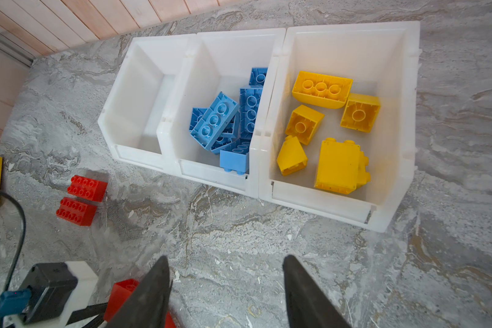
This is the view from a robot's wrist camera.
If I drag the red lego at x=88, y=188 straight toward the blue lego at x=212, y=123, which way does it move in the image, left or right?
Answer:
right
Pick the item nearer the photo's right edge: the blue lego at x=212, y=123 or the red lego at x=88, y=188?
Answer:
the blue lego
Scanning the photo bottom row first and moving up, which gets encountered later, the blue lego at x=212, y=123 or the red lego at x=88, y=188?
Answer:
the blue lego
